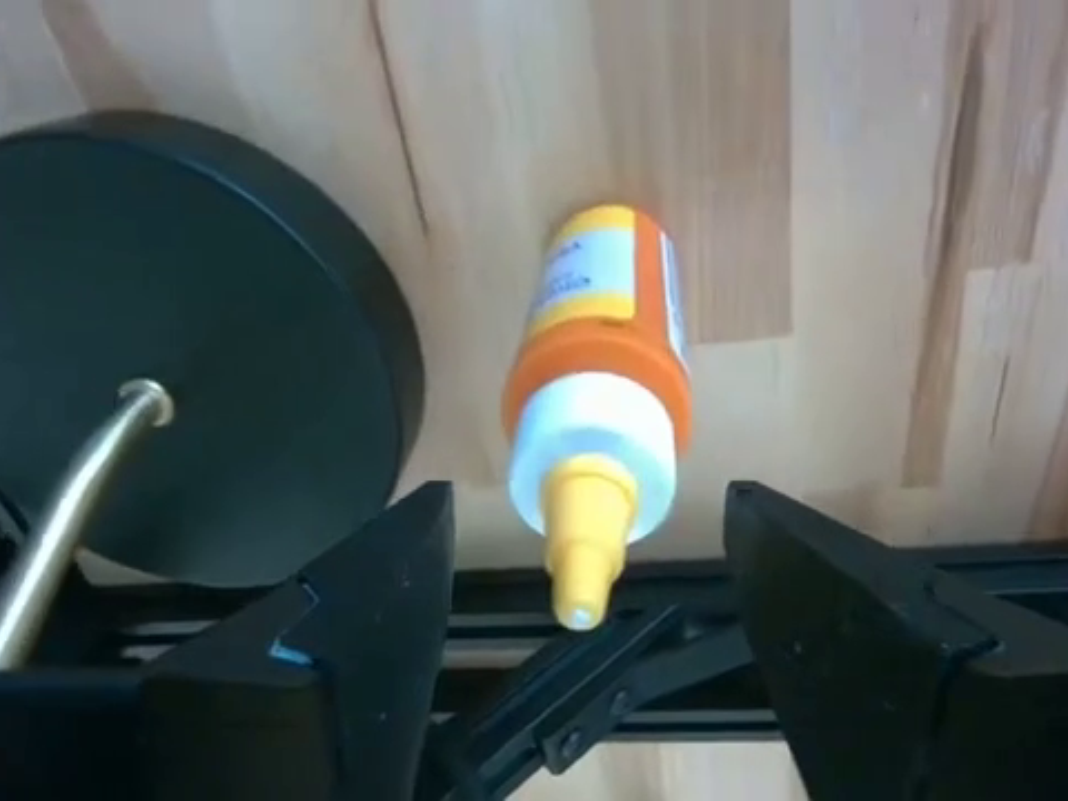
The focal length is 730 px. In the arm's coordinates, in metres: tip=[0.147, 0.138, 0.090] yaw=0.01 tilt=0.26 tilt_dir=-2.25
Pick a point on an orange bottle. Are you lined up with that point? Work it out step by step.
Orange bottle: at (597, 399)
Where the gripper would land: (607, 521)
Offset right in the picture ≈ -0.004 m
Offset up in the picture ≈ 0.012 m
Picture right, in the arm's axes = (cos(yaw), sin(yaw)) = (cos(0.01), sin(0.01)) = (1.000, 0.010)
Picture up, in the arm's axes = (-sin(yaw), cos(yaw)) = (-0.010, 1.000)
Move = offset right · picture right + offset up · picture up = -0.004 · (1.000, 0.010) + 0.012 · (-0.010, 1.000) = (-0.004, 0.012) m
New position = tip + move = (0.147, 0.138) + (-0.004, 0.012) = (0.143, 0.150) m
Distance to move = √((-0.004)² + 0.012²) = 0.013 m
Lined up (within 0.02 m)? 0.013 < 0.02, so yes
